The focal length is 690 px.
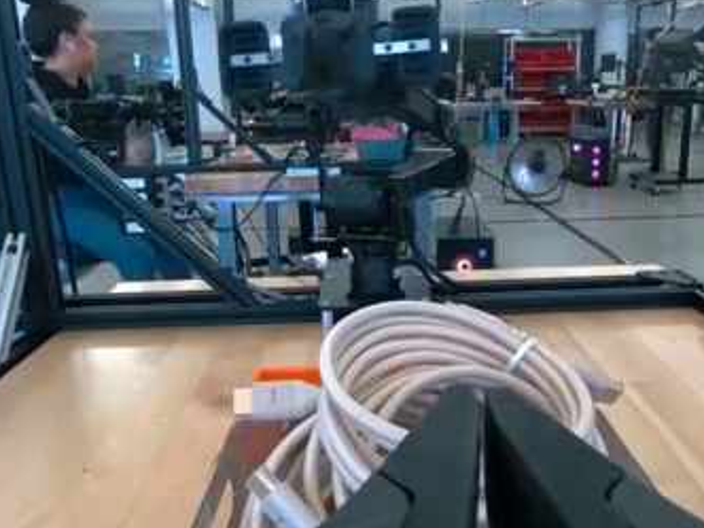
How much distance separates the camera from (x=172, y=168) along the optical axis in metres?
2.06

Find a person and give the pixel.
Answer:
(62, 47)

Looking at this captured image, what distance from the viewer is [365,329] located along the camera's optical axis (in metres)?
0.32

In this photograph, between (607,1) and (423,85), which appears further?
(607,1)

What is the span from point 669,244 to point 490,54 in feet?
5.81

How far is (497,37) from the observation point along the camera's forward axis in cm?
467.9

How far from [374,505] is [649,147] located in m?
5.50

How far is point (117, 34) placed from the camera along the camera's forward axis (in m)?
4.46

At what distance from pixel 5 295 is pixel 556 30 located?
15.242 ft

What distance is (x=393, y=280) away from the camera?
0.76 m

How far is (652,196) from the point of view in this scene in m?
5.08

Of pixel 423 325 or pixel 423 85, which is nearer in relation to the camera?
pixel 423 325

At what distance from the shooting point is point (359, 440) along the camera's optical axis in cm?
26.0

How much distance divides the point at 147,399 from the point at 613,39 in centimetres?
489.5

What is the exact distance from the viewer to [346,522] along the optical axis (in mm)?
64

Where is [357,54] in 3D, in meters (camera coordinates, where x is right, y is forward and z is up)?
(0.006, 0.565, 0.168)

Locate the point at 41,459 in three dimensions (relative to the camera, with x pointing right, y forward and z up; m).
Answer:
(-0.219, 0.505, -0.139)

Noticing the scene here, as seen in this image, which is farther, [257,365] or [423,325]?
[257,365]
